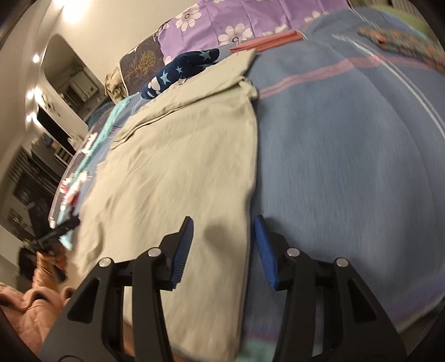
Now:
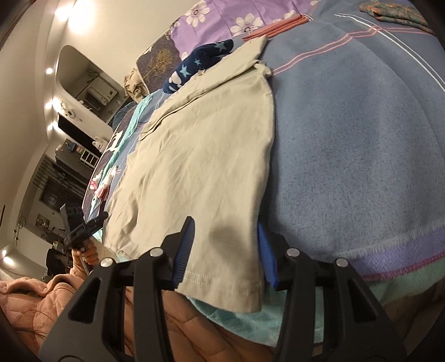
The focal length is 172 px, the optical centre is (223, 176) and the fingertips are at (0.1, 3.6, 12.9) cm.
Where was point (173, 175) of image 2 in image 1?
[140, 205]
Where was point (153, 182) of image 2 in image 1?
[120, 206]
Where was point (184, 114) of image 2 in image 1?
[157, 130]
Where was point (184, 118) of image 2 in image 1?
[157, 136]
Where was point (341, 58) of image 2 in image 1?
[339, 88]
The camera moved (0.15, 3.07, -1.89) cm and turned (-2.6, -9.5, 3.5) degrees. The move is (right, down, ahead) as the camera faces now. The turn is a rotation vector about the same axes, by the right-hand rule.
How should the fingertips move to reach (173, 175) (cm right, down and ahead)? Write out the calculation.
Same point in image 1: (140, 205)
Lens distortion: too large to triangulate
Estimated depth ≈ 20.8 cm
Right of the camera ≈ -6.2 cm
Down from the camera ≈ -0.1 cm
From the fingertips = (right, down, depth) - fingertips = (-6.2, -0.1, 20.8) - (0.1, 3.6, 12.9) = (-6.3, -3.7, 7.9) cm
If I closed now, would that point be between the fingertips? no
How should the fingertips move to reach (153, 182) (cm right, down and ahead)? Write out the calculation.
Same point in image 1: (120, 206)
Lens distortion: too large to triangulate
Estimated depth ≈ 23.7 cm
Right of the camera ≈ -10.3 cm
Down from the camera ≈ 0.9 cm
From the fingertips = (right, down, depth) - fingertips = (-10.3, 0.9, 23.7) - (0.1, 3.6, 12.9) = (-10.4, -2.7, 10.8) cm
If I closed now, would that point be between the fingertips? no
